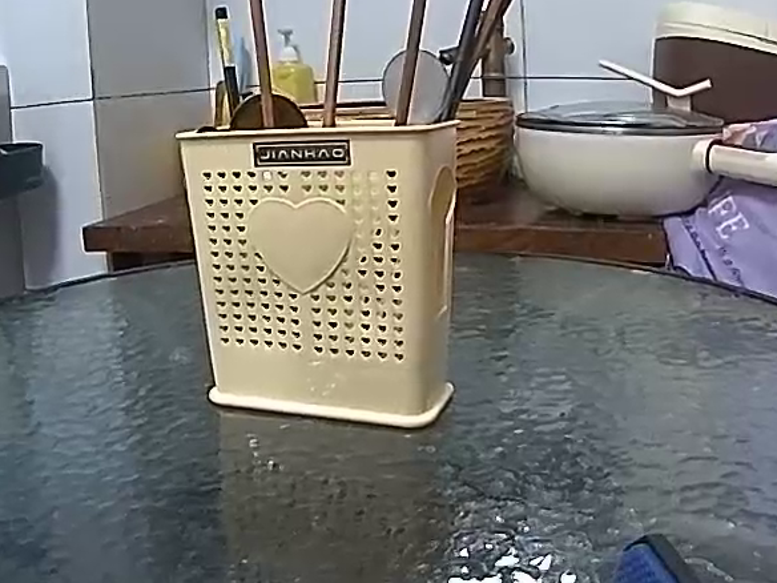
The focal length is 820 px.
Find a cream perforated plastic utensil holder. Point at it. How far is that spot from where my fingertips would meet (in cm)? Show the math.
Where the fingertips would meet: pixel (286, 530), depth ≈ 12.9 cm
Cream perforated plastic utensil holder: pixel (322, 236), depth ≈ 41.2 cm
Ahead = object depth - fingertip depth = 41.2 - 12.9 = 28.3 cm
Right of the fingertips ≈ 2.0 cm
Down from the fingertips ≈ -7.1 cm
Straight-line distance = √(ahead² + right² + down²) = √(28.3² + 2.0² + (-7.1)²) = 29.2 cm
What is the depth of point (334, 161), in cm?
39.8
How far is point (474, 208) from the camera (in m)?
1.07
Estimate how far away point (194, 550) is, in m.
0.32
